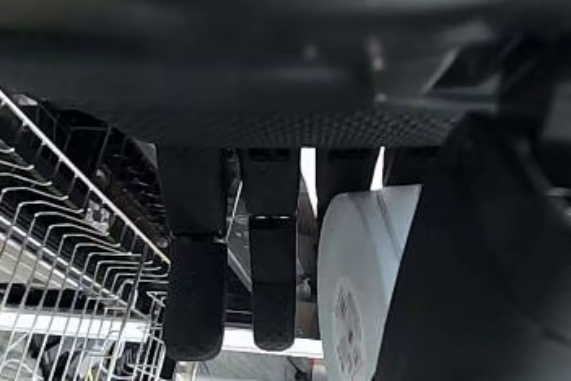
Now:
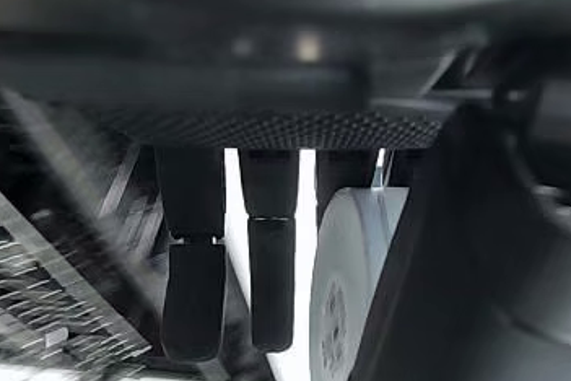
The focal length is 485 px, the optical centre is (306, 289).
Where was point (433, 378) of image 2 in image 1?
on the gripper
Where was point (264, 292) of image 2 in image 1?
moved
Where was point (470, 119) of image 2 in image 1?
on the gripper
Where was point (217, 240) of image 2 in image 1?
on the gripper
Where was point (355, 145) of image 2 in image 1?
on the gripper
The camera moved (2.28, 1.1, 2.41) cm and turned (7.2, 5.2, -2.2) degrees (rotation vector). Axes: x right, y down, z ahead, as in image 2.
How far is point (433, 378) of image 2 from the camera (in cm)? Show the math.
Same point in image 1: it moves with the camera, so can't triangulate
Depth by eye ≈ 5.2 cm
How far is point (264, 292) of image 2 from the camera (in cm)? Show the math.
Same point in image 1: it moved, so can't triangulate
Depth by eye ≈ 16.0 cm
